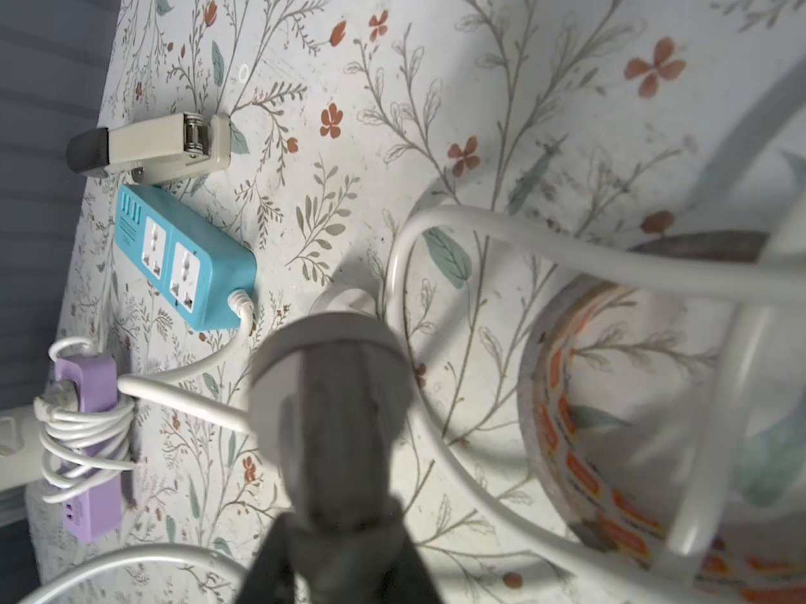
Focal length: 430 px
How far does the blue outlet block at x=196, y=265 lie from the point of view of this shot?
26.6 cm
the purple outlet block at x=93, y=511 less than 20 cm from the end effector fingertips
no
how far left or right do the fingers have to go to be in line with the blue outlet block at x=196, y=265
9.2 cm to the left
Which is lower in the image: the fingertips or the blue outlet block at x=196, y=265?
the fingertips
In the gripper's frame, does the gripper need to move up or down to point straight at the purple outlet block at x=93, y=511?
down
